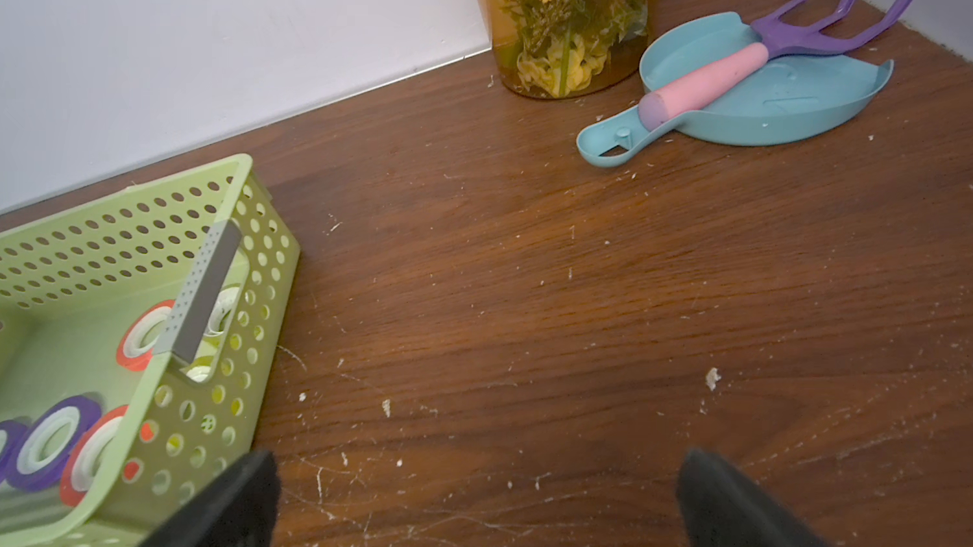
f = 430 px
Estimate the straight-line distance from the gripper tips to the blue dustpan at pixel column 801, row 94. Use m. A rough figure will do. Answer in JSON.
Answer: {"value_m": 0.34}
